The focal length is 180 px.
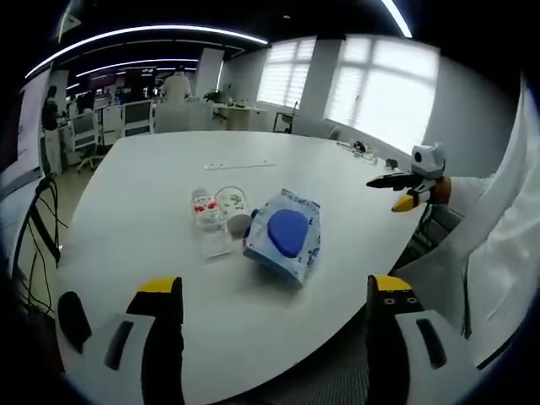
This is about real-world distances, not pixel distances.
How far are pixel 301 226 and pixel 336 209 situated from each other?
231mm

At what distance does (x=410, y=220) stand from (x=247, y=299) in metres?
0.71

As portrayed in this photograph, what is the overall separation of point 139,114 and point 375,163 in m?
2.76

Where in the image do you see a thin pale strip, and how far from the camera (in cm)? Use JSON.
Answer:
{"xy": [240, 165], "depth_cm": 65.6}

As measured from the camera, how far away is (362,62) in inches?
76.48

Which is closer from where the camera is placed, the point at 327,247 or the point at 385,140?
the point at 327,247

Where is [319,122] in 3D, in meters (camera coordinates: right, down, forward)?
(0.802, -1.405, 2.925)

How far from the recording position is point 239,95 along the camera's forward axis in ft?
16.39

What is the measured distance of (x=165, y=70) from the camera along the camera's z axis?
3.69 meters

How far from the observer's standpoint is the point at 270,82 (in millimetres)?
3791

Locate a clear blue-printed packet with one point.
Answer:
[283, 236]

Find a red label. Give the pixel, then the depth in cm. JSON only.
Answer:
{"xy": [207, 211], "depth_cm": 31.1}

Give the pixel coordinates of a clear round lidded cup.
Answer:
(233, 200)

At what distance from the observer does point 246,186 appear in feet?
1.75

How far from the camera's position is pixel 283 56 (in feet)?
10.73

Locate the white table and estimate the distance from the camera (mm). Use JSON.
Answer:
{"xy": [152, 177], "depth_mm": 460}

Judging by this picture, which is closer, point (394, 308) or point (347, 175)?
point (394, 308)

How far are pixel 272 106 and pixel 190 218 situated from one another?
4175 mm

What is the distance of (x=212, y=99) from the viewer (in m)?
3.10

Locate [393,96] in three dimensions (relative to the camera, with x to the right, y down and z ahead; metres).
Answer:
(1.673, -1.467, 1.767)

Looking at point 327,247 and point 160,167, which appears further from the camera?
point 160,167

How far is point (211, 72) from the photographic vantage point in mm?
4425
